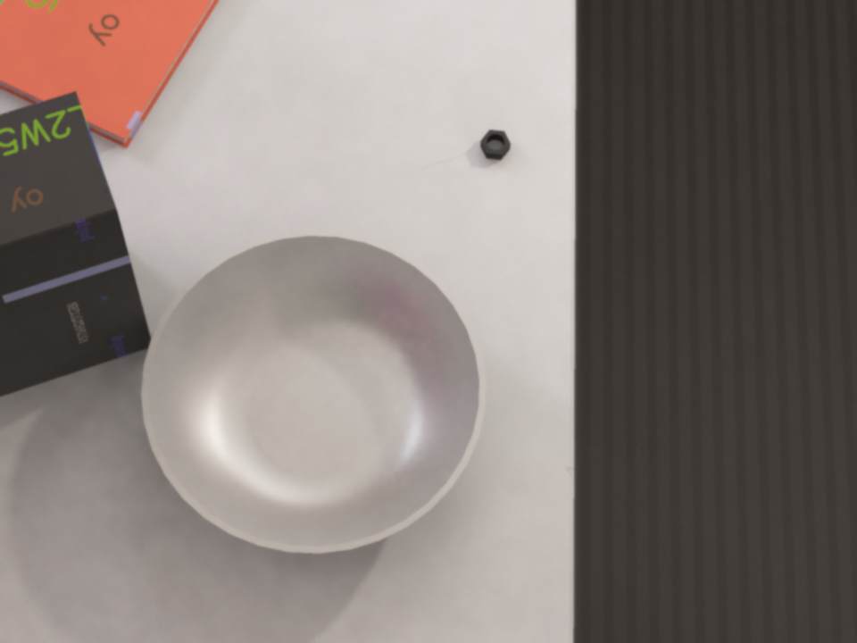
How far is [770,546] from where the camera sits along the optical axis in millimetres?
1670

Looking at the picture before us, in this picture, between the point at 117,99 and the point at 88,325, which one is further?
the point at 117,99

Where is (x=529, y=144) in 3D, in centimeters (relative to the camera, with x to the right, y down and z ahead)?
(4.9, -8.7, 107.1)

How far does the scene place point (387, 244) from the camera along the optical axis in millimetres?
1049

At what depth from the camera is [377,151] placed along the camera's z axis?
106.8 cm

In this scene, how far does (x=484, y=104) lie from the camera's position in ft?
3.54

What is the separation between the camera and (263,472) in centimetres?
100.1

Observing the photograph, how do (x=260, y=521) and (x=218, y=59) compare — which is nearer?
(x=260, y=521)

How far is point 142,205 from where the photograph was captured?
1054mm

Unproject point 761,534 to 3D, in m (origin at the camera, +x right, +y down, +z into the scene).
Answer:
(0.254, 0.162, 1.673)

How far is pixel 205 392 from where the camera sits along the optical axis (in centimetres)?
100.8

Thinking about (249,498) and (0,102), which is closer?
(249,498)

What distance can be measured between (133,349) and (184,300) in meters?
0.04

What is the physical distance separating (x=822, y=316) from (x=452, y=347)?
0.80 m

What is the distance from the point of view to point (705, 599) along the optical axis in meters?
1.65

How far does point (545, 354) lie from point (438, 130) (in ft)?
0.42

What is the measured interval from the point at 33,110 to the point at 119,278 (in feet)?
0.28

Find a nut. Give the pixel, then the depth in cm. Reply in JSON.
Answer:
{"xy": [498, 137], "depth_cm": 106.7}
